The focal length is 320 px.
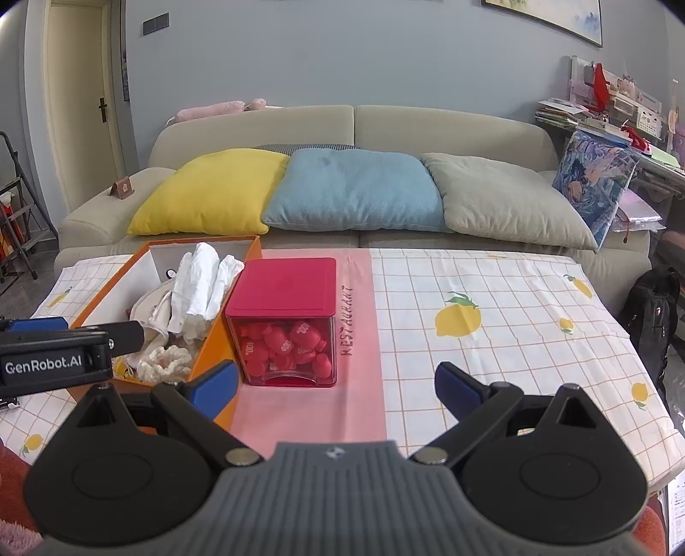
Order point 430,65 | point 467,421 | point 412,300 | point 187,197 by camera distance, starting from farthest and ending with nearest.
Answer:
1. point 430,65
2. point 187,197
3. point 412,300
4. point 467,421

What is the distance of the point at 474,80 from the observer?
1.22 metres

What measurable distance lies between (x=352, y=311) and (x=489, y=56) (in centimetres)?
151.9

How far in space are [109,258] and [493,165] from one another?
1137mm

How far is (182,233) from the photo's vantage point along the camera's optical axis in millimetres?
778

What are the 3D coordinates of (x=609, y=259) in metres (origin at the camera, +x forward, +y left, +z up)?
(0.717, -0.830, 0.087)

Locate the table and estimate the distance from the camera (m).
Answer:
(514, 308), 0.509 m

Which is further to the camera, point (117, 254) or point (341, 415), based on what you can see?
point (117, 254)

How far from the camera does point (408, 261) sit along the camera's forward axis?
62.8 centimetres

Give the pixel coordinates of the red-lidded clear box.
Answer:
(285, 300)

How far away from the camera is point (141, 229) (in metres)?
0.76

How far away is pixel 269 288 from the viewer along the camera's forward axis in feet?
1.20

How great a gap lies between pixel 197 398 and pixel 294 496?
2.58 inches

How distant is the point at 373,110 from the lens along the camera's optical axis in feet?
4.09

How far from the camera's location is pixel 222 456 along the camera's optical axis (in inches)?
2.19

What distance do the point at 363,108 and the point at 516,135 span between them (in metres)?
0.72

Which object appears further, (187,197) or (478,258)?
(187,197)

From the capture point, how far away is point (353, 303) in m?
0.53

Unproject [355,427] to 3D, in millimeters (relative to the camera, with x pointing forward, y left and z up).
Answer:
(341, -21, -159)
